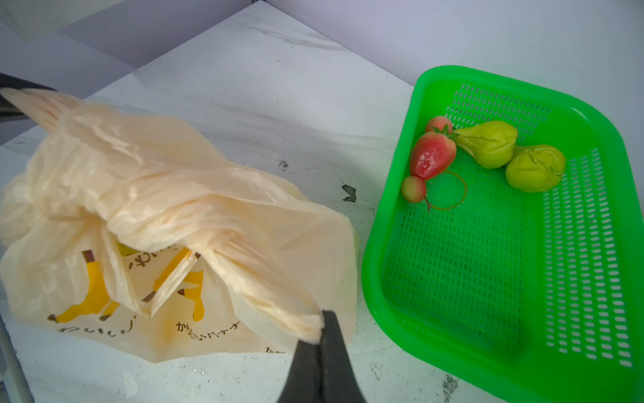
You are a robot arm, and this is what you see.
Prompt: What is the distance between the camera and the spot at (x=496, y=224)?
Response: It's roughly 33.9 centimeters from the lens.

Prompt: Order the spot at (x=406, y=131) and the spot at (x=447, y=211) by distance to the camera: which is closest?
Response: It's the spot at (x=406, y=131).

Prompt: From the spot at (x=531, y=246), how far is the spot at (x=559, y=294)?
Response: About 6.6 centimeters, straight-line.

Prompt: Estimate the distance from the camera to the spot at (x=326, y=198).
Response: Roughly 36.1 centimeters.

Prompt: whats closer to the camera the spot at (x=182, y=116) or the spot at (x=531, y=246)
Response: That's the spot at (x=531, y=246).

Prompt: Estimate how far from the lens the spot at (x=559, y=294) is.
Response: Roughly 27.3 centimeters.

